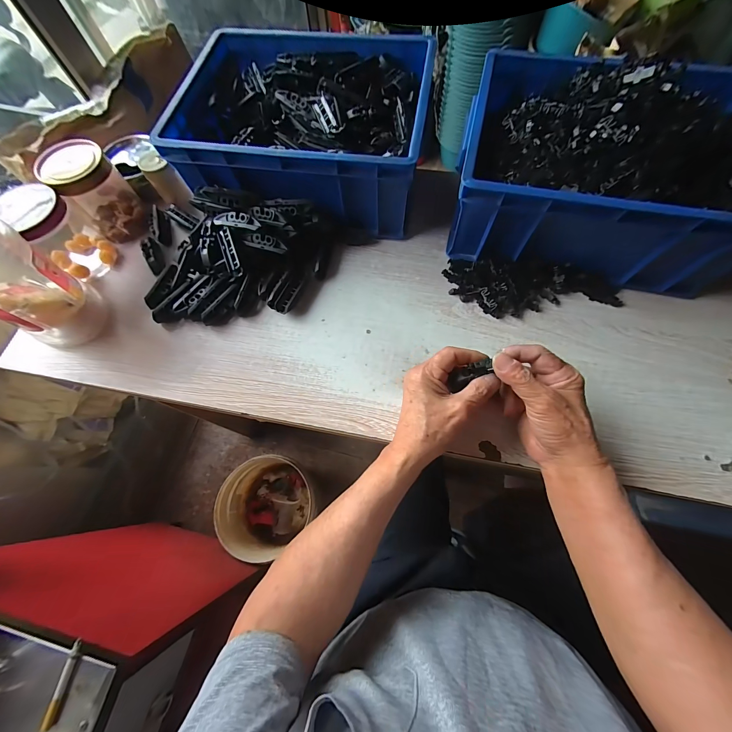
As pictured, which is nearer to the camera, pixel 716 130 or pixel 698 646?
pixel 698 646

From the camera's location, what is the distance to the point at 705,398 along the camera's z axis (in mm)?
363

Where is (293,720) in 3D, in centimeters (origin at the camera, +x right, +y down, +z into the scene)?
(-5.4, 26.7, 23.2)

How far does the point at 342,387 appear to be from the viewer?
391mm

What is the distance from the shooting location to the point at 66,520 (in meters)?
0.972

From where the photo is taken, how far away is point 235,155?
38.9cm

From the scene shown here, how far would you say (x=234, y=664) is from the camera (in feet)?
0.828

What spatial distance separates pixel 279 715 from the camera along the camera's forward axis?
226mm

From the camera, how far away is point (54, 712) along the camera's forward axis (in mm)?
319

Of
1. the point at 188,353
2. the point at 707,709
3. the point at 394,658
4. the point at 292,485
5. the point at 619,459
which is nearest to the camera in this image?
the point at 707,709

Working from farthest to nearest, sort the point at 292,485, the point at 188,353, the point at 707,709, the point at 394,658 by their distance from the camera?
the point at 292,485, the point at 188,353, the point at 394,658, the point at 707,709

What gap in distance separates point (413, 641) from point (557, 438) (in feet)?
0.782

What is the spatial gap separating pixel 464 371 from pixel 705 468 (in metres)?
0.287

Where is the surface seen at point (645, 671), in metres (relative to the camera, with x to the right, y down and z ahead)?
(0.217, 0.238, 0.240)

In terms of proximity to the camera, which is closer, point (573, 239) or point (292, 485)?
point (573, 239)

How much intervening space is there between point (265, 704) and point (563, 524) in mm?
292

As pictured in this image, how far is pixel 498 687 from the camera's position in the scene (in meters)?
0.245

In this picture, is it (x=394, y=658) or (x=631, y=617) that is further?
(x=394, y=658)

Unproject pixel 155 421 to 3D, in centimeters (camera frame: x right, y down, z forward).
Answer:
(-73.0, 19.2, 106.8)

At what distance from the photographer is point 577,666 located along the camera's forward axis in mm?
282

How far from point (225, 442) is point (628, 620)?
3.762ft

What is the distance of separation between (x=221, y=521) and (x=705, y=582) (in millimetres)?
1789

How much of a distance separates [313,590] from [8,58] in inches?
84.09
